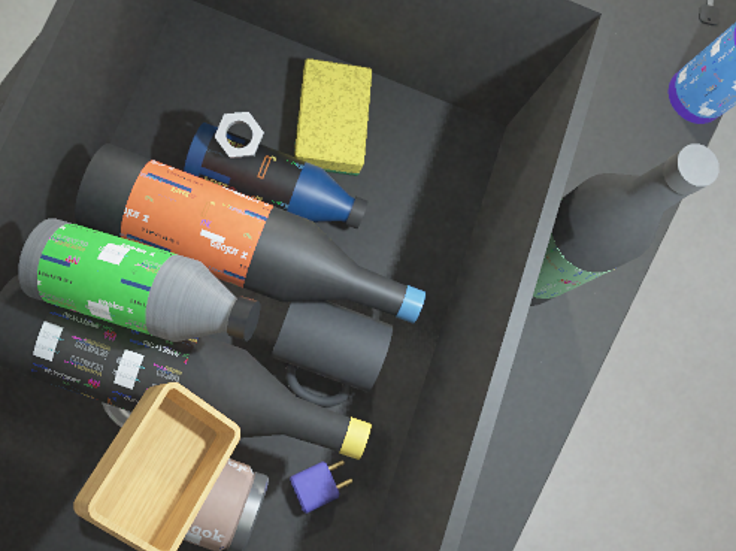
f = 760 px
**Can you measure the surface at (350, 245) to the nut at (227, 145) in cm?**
16.3

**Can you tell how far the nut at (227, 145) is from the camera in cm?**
69.1

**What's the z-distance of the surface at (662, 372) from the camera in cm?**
152.2

